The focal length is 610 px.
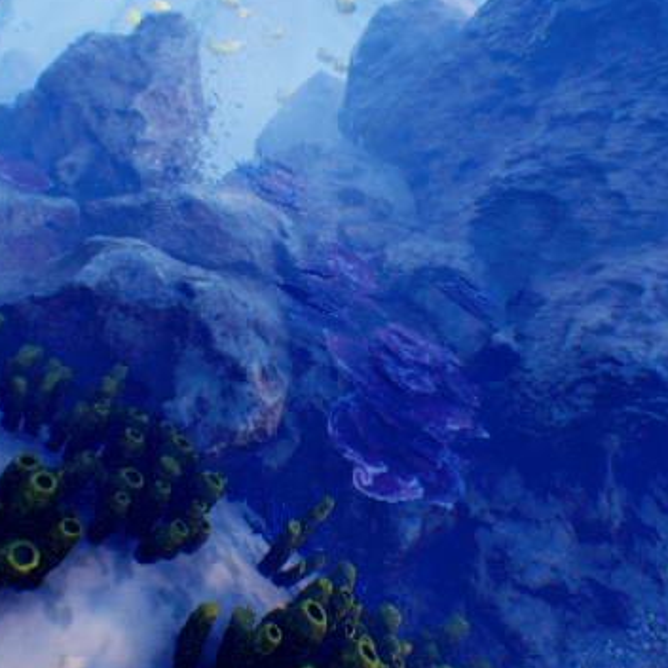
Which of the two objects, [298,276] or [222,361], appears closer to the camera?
[222,361]

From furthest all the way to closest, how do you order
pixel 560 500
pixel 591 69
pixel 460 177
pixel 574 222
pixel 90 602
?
pixel 460 177, pixel 591 69, pixel 574 222, pixel 560 500, pixel 90 602

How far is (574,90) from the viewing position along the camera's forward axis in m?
8.25

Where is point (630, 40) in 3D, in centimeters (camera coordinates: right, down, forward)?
(389, -387, 772)

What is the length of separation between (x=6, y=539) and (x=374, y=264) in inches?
258

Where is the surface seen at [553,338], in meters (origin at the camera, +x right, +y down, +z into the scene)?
(2.28, 0.00, 6.52)

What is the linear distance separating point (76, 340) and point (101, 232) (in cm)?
320

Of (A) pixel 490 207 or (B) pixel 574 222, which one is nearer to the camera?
(B) pixel 574 222

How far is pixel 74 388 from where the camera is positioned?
5576 mm

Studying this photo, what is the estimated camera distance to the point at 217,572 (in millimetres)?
4403

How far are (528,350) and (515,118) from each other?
163 inches

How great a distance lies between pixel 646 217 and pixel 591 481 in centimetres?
308

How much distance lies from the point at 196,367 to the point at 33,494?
97.1 inches

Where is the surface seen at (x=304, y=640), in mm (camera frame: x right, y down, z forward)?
(-174, 1660, 3593)

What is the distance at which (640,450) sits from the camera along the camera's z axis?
6.45 m

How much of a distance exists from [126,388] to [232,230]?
2.94m

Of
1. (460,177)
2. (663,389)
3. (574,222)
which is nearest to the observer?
(663,389)

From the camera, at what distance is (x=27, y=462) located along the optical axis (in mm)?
3545

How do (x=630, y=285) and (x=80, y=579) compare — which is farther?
(x=630, y=285)

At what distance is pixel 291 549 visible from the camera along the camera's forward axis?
4742 mm

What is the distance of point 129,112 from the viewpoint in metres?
8.66

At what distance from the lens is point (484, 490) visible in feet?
22.2

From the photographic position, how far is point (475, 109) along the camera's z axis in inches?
383
